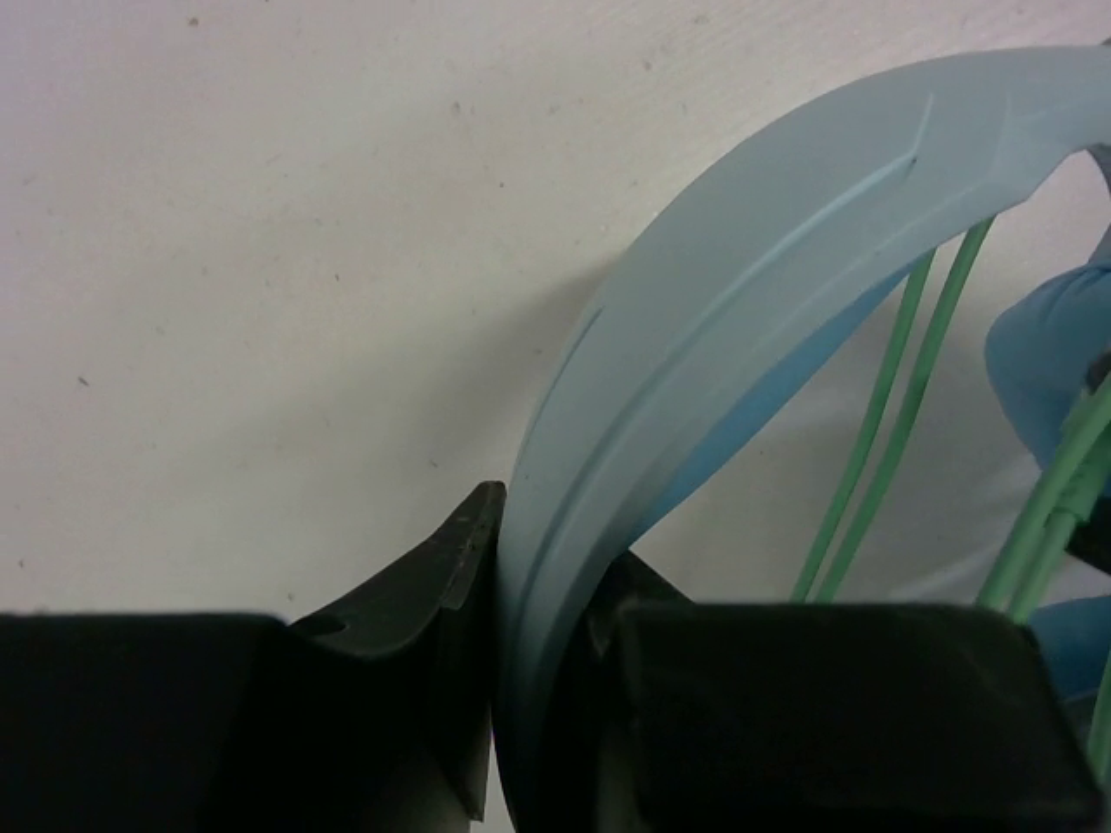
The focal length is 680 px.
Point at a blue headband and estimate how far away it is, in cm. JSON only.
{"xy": [729, 295], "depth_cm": 7.6}
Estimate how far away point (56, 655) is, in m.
0.033
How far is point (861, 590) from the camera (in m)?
0.254
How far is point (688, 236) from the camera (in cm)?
8.7
